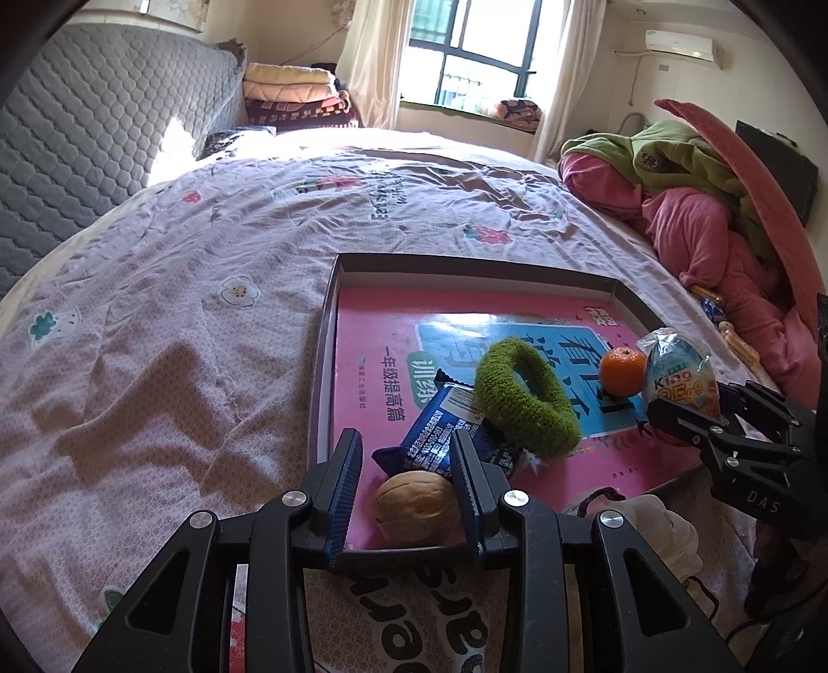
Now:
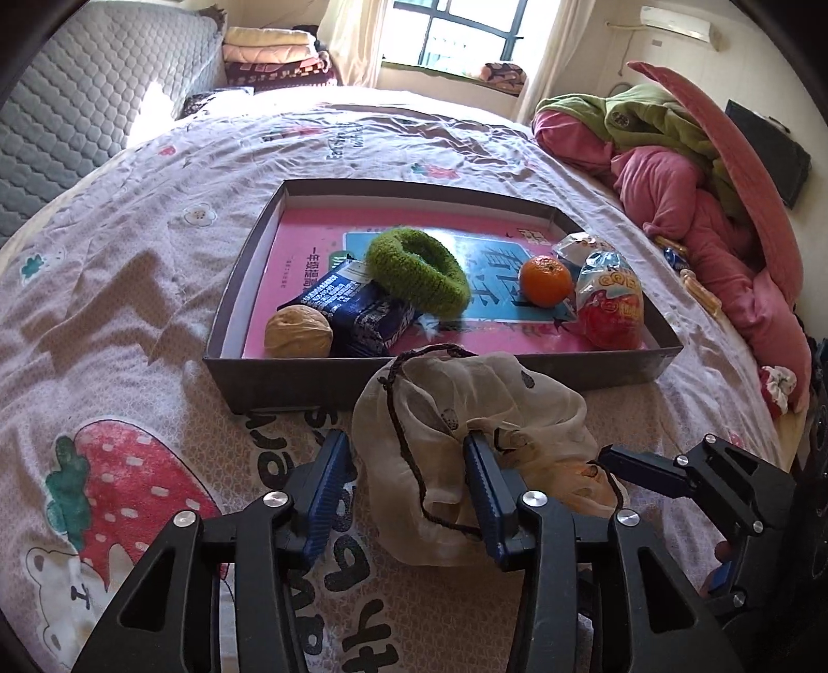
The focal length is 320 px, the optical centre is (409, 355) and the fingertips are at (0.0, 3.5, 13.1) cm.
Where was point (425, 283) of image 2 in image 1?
[545, 428]
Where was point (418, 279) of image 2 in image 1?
[538, 423]
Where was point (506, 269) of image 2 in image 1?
[587, 366]
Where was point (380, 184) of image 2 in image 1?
[445, 260]
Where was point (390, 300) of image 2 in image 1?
[510, 448]
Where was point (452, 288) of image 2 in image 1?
[566, 427]
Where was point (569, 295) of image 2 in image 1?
[642, 387]
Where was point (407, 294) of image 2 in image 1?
[526, 441]
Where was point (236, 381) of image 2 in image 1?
[348, 564]
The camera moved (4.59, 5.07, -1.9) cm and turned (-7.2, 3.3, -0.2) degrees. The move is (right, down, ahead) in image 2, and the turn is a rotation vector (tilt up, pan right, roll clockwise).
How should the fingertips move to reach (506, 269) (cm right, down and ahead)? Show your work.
In image 1: (587, 366)
Lens distortion: too large to triangulate
Estimated depth ≈ 24.8 cm
Right of the camera ≈ 8.0 cm
Down from the camera ≈ -7.0 cm
From the fingertips = (right, down, depth) − fingertips = (8.0, -7.0, 24.8) − (0.0, 3.5, 13.1) = (8.0, -10.5, 11.7) cm
Between the fingers? no
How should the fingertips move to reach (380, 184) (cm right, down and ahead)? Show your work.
In image 1: (445, 260)
Lens distortion: too large to triangulate
Estimated depth ≈ 27.8 cm
Right of the camera ≈ -2.8 cm
Down from the camera ≈ -16.6 cm
From the fingertips = (right, down, depth) − fingertips = (-2.8, -16.6, 27.8) − (0.0, 3.5, 13.1) = (-2.8, -20.1, 14.7) cm
Between the fingers? no
